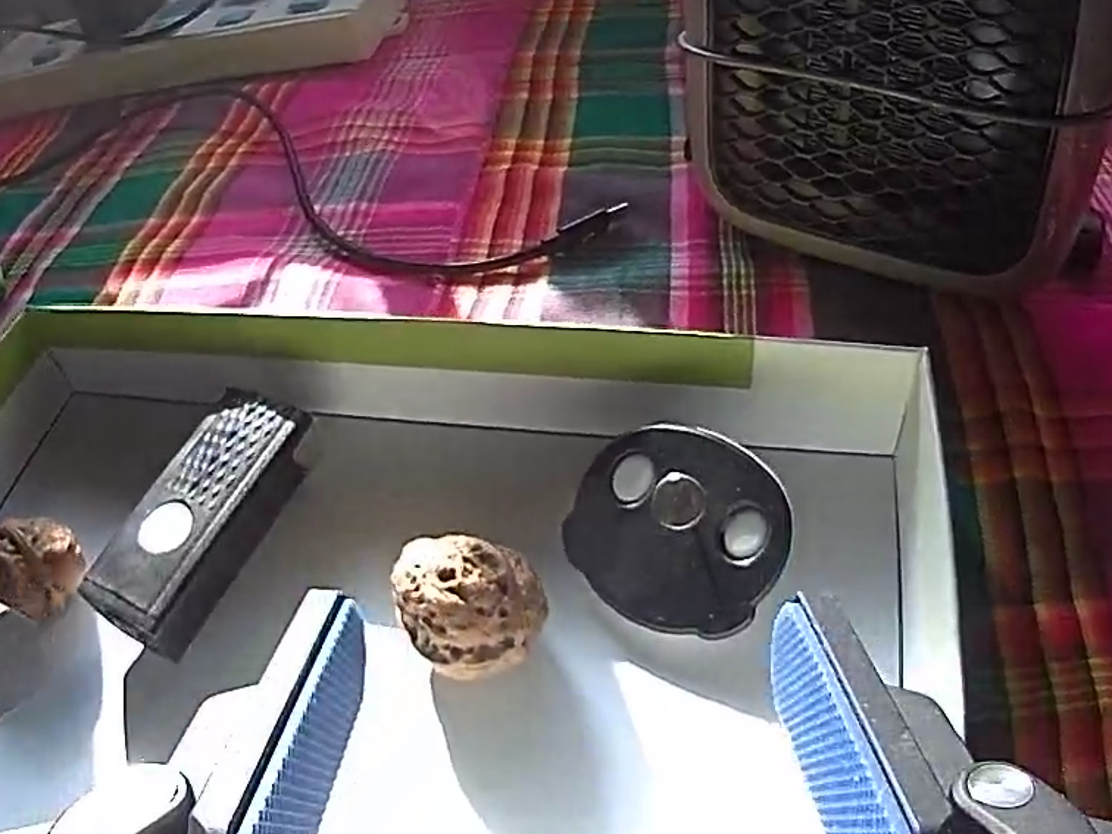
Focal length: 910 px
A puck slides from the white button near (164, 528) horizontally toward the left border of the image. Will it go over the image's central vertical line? No.
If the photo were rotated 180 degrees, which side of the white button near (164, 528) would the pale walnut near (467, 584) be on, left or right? Left.
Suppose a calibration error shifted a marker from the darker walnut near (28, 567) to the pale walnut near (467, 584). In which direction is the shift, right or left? Right.
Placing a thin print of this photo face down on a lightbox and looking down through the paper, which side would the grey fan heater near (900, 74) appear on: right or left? Left.
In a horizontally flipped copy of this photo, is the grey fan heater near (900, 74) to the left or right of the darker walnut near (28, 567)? Left.
